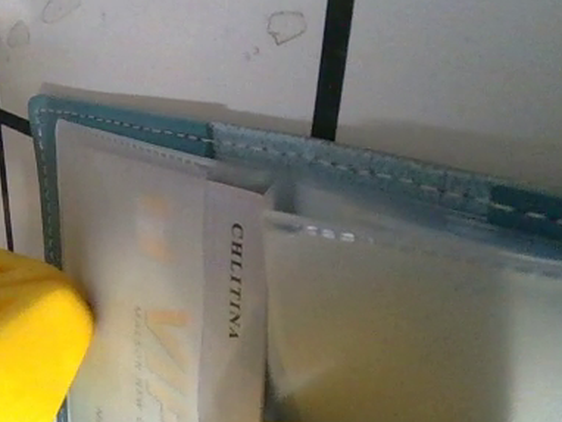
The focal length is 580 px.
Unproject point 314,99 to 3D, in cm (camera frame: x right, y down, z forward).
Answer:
(0.4, -1.5, 7.9)

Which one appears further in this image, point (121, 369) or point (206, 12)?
point (121, 369)

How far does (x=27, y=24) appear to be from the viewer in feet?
0.40

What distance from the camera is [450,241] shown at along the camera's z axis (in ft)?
0.22

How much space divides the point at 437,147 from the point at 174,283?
0.05m

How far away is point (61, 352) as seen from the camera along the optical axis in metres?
0.11

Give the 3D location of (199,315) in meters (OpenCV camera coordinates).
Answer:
(-0.013, 0.017, 0.094)

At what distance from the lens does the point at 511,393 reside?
66 mm

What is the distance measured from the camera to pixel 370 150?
0.246 feet

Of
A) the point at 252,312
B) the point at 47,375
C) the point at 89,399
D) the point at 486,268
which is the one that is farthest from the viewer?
the point at 89,399

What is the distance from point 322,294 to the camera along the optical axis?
0.254 ft

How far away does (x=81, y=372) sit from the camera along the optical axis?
0.13 m

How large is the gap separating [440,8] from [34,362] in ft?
0.29

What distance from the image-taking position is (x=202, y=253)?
0.297 ft

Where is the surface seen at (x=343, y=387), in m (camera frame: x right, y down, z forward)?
(0.008, 0.024, 0.079)

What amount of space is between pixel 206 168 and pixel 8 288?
0.05 m

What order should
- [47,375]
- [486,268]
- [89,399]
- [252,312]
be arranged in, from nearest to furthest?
[486,268], [252,312], [47,375], [89,399]

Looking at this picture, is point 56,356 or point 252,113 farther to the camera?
point 56,356

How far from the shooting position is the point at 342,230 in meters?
0.07

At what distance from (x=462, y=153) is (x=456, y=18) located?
0.01 meters
